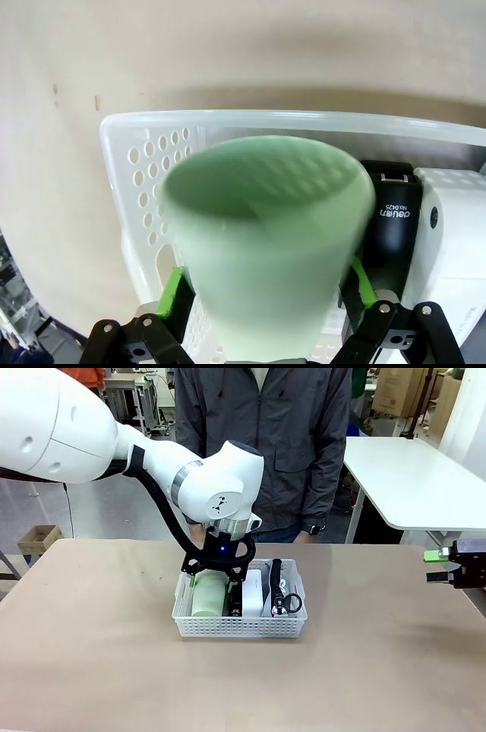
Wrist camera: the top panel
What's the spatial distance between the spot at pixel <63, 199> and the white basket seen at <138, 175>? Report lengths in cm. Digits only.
19.1
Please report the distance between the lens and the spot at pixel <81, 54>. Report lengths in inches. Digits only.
7.0
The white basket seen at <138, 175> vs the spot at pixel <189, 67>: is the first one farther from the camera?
nope
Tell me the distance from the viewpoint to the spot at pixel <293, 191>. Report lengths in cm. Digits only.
12.3
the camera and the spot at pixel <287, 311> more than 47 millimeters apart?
yep
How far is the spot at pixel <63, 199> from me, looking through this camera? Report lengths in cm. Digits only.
25.5
